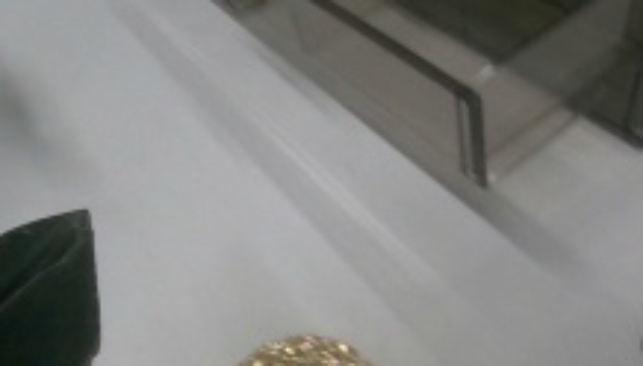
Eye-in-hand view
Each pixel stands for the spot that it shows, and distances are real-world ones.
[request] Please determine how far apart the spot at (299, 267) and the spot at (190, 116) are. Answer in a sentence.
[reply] It's about 3.5 inches.
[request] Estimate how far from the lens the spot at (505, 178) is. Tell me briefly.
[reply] Depth: 7.9 inches.
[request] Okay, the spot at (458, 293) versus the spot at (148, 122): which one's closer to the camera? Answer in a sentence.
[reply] The spot at (458, 293) is nearer.
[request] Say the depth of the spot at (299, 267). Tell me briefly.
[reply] Close to 7.6 inches.
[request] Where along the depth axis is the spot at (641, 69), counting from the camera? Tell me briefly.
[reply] About 7.0 inches from the camera.
